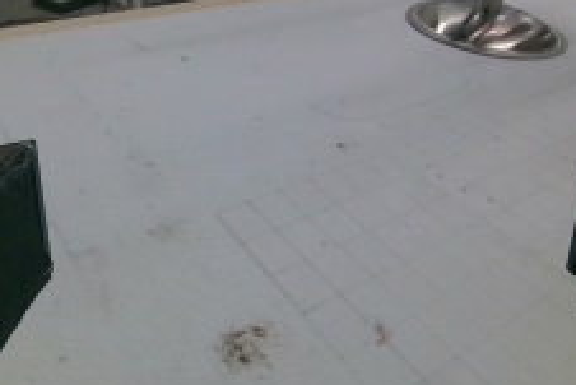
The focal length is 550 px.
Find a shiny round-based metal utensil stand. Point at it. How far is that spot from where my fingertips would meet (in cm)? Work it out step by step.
Where the fingertips would meet: at (303, 165), depth: about 11.2 cm
Shiny round-based metal utensil stand: at (505, 34), depth: about 50.0 cm
Forward = object depth - fingertip depth = 50.0 - 11.2 = 38.8 cm
Right of the fingertips: about 22.2 cm
Down from the fingertips: about -9.6 cm
Straight-line distance = sqrt(forward^2 + right^2 + down^2) = sqrt(38.8^2 + 22.2^2 + (-9.6)^2) = 45.7 cm
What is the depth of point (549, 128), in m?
0.374
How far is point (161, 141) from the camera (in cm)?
32.5
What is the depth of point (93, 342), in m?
0.205
